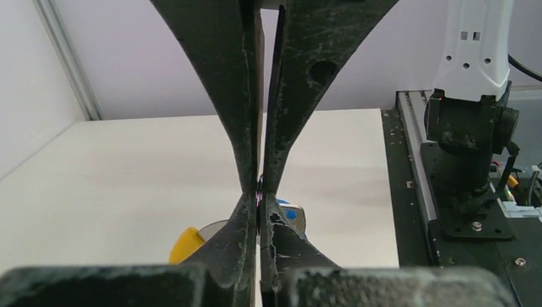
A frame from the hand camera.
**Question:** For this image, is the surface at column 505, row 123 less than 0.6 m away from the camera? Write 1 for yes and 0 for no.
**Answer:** 1

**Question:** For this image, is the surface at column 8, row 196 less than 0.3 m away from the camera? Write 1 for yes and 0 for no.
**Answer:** 0

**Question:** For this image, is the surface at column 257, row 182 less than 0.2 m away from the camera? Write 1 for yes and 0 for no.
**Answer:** 1

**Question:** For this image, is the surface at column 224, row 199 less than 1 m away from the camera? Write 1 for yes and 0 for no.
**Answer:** 1

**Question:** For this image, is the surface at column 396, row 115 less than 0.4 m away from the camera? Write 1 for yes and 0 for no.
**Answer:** 0

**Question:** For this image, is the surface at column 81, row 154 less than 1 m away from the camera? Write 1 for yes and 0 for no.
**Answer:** 1

